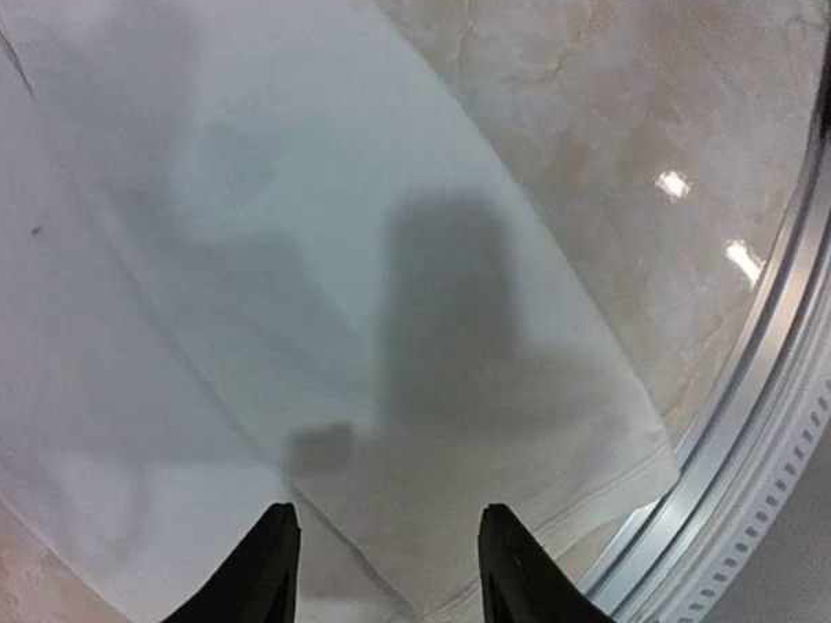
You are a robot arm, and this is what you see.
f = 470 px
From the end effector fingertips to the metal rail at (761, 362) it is 20.5 centimetres.
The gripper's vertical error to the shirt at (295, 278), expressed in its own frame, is 2.6 centimetres up.
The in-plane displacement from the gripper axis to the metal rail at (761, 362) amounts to 18.5 centimetres right and 2.3 centimetres down.
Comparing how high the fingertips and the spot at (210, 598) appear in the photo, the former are higher.
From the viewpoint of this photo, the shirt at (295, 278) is 14.9 centimetres away.
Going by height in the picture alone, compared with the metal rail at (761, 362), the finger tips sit lower.
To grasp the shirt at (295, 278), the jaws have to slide left.
